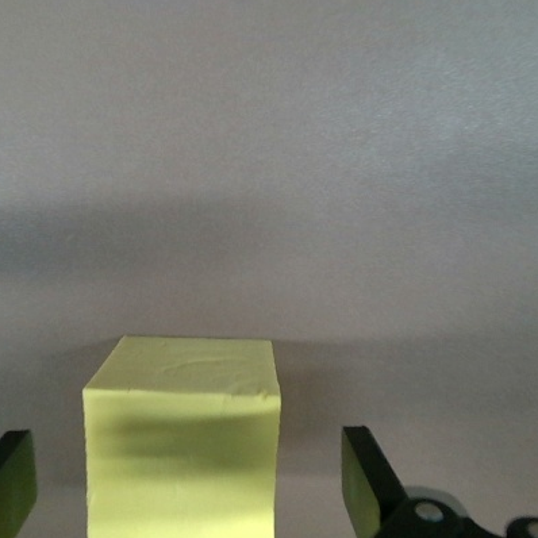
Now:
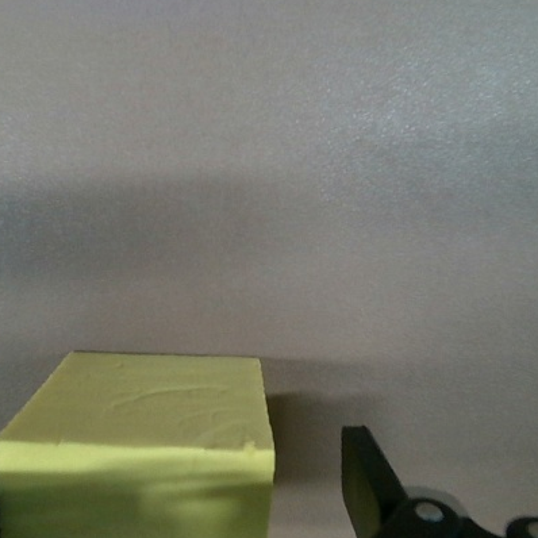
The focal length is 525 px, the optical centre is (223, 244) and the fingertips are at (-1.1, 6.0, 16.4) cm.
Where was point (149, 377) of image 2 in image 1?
[187, 352]
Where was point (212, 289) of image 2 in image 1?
[234, 287]
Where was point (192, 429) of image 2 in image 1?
[222, 383]
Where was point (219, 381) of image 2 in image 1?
[240, 355]
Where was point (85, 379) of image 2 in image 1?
[140, 353]
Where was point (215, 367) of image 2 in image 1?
[237, 345]
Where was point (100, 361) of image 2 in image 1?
[148, 341]
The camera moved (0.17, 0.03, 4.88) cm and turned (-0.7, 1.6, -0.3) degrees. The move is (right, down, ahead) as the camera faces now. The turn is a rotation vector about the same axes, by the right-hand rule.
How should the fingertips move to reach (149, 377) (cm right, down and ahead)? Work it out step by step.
Same point in image 1: (187, 352)
Lens distortion: small
With the camera's turn undone = (187, 352) rotated by (0.7, -1.6, 0.3) degrees = (172, 345)
Disparity in y = 345 − 377 = -32 px
Pixels from centre = 345 − 244 = 101 px
Depth = (focal length × move down − pixels from centre × move ahead) ÷ disparity = (525 × 0.03 − 101 × 4.88) ÷ (-32) = (15.75 − 492.88) ÷ (-32) = -477.13 ÷ (-32) = 14.9 cm
Right of the camera = (x − centre x) × depth ÷ focal length = (149 − 223) × 14.9 ÷ 525 = -2.1 cm
Down from the camera = (y − centre y) × depth ÷ focal length = (377 − 244) × 14.9 ÷ 525 = 3.8 cm
From the fingertips = (right, down, depth) − fingertips = (-2.1, 3.8, 14.9) − (-1.1, 6.0, 16.4) = (-1.0, -2.2, -1.5) cm
Would closing now pinch that exact spot? no
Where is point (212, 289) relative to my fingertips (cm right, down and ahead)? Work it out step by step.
Same point in image 1: (234, 287)
Lens distortion: small
With the camera's turn undone = (234, 287) rotated by (0.7, -1.6, 0.3) degrees = (219, 281)
Disparity in y = 281 − 289 = -8 px, too small to triangulate
Depth ≈ 16.9 cm
Right of the camera = (x − centre x) × depth ÷ focal length = (212 − 223) × 16.9 ÷ 525 = -0.4 cm
Down from the camera = (y − centre y) × depth ÷ focal length = (289 − 244) × 16.9 ÷ 525 = 1.4 cm
From the fingertips = (right, down, depth) − fingertips = (-0.4, 1.4, 16.9) − (-1.1, 6.0, 16.4) = (0.7, -4.6, 0.5) cm
Would closing now pinch that exact spot? no
